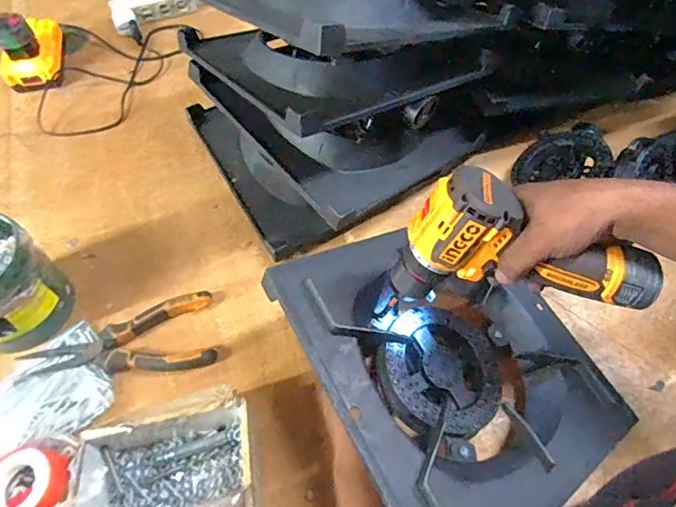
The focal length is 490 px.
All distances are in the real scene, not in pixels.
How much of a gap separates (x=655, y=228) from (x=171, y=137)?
25.64 inches

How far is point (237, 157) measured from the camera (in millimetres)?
716

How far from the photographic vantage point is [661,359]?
1.818 feet

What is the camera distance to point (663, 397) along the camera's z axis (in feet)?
1.756

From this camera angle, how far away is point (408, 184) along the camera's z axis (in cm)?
62.1

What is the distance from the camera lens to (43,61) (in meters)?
0.789

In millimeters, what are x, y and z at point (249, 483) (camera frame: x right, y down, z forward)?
(-73, 196, 454)

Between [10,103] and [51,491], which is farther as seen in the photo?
[10,103]

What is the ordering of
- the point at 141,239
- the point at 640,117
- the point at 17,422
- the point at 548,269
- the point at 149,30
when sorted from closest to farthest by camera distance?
1. the point at 548,269
2. the point at 17,422
3. the point at 141,239
4. the point at 640,117
5. the point at 149,30

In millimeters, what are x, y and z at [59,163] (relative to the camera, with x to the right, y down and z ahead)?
(-394, -133, 728)

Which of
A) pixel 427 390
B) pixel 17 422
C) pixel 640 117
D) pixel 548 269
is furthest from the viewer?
pixel 640 117

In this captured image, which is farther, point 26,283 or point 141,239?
point 141,239

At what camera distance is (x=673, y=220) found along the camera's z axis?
340mm

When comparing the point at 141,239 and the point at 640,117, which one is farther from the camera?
the point at 640,117

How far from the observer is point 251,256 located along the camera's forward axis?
64.4cm

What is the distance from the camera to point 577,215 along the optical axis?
0.354 m

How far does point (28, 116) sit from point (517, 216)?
749 mm

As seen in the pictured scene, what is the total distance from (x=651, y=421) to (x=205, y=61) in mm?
663

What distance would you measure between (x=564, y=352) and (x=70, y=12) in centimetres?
100.5

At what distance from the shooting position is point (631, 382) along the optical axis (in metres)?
0.546

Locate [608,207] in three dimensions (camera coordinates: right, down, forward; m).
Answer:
(0.204, -0.035, 0.346)

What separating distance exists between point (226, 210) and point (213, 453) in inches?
11.75

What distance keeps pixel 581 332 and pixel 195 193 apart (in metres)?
0.537
